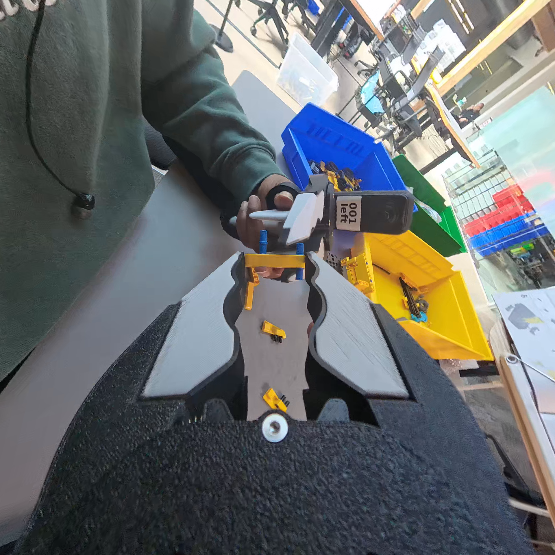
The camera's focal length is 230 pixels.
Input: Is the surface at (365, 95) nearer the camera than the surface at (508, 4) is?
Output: yes
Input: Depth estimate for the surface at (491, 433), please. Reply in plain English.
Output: Depth: 1.96 m.
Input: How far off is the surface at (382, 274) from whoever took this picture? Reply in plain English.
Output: I'd estimate 0.55 m.
